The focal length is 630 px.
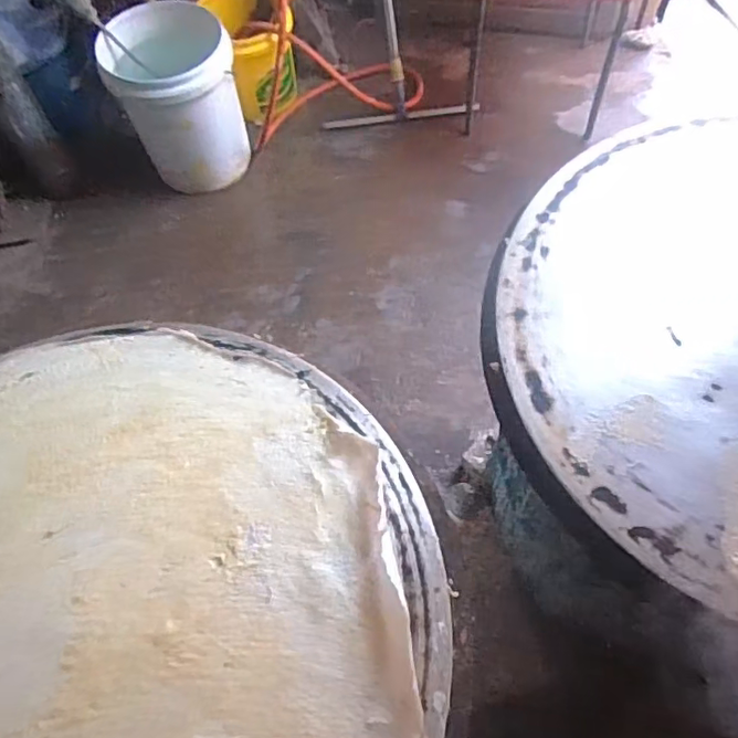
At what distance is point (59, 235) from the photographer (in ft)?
5.978

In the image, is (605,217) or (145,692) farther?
(605,217)

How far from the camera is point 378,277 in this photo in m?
1.643

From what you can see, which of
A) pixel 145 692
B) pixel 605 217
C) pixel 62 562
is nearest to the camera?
pixel 145 692

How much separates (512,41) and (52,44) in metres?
1.305

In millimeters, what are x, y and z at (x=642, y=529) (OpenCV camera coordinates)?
(242, 143, 542)

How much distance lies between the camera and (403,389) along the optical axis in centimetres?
147.4

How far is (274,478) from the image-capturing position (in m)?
0.599

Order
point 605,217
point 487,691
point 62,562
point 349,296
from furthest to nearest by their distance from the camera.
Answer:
1. point 349,296
2. point 487,691
3. point 605,217
4. point 62,562

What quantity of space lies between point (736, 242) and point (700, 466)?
27.6 centimetres

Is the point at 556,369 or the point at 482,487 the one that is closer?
the point at 556,369

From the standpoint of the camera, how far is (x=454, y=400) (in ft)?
4.670

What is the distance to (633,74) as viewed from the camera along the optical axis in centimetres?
198.9

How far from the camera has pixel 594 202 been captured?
0.728m

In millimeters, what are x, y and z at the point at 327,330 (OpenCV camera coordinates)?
(-103, -94, 1580)

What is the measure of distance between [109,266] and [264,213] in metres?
0.445

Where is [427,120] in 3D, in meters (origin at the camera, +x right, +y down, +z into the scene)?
(0.180, -0.759, 1.945)

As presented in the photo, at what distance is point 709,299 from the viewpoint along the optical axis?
2.101ft

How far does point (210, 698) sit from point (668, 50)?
7.651ft

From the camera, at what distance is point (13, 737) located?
49.6 centimetres

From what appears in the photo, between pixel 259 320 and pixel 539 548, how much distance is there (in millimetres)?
935

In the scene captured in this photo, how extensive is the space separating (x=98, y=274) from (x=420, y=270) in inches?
34.15
